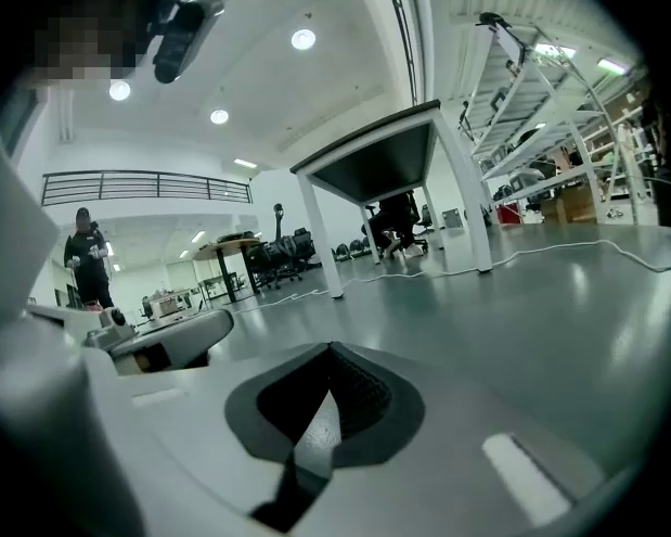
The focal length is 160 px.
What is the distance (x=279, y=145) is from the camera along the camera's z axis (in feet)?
20.451

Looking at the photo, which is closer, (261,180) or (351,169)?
(351,169)

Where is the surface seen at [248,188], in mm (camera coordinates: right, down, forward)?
(-3014, -2788, 4939)

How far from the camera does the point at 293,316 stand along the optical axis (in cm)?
75.2

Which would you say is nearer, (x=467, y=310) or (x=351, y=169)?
(x=467, y=310)

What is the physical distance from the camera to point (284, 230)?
453.5cm

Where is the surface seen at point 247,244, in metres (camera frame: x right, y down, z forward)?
(-1.199, -0.323, 2.060)

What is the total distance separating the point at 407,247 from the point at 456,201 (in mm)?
5037

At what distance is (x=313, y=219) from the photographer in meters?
0.798

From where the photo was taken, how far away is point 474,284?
468mm

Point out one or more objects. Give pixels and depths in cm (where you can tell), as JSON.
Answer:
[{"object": "white table", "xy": [386, 155], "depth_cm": 80.9}, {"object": "standing person", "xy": [87, 264]}]

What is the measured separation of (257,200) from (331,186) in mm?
4836

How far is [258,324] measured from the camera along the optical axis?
75.1 cm

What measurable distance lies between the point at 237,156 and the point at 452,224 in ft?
28.087

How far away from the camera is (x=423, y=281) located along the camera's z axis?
2.277 ft

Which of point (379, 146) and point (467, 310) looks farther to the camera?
point (379, 146)

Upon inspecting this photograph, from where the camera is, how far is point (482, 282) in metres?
0.455

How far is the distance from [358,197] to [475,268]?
1221mm
